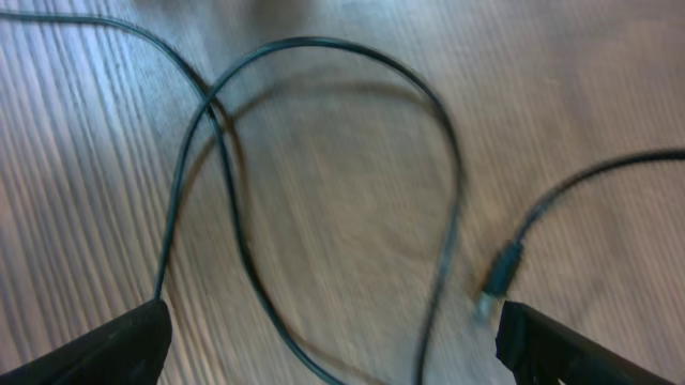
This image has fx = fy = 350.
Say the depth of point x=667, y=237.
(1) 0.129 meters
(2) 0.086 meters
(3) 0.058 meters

(1)

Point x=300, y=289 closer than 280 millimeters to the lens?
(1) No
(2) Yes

(2)

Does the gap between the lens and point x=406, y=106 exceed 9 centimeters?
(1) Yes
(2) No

(1)

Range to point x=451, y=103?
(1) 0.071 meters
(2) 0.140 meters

(2)

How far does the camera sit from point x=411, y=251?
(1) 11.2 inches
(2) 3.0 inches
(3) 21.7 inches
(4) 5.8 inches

(4)

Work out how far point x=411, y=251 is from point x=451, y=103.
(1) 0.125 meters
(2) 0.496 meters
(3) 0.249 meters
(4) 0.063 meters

(4)

